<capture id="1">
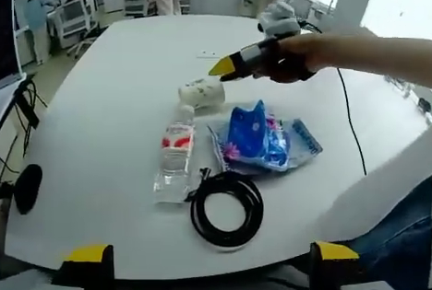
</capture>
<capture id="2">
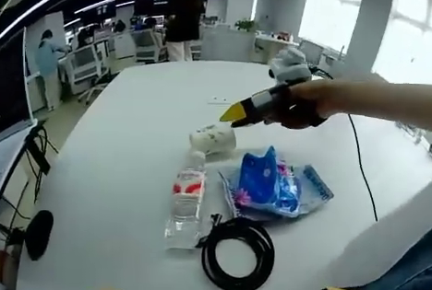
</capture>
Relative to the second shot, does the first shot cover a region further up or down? down
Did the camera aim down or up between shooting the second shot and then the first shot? down
